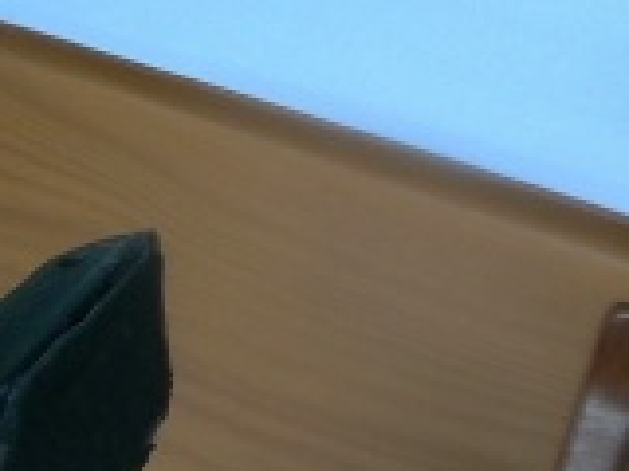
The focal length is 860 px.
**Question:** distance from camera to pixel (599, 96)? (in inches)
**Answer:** 10.5 inches

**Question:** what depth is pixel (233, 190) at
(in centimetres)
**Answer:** 27.9 centimetres

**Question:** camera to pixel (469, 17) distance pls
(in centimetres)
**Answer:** 30.0 centimetres

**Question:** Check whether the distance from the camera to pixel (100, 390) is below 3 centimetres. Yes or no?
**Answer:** No

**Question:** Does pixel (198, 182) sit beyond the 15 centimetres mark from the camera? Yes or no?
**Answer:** Yes

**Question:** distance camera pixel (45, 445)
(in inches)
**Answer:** 2.8 inches

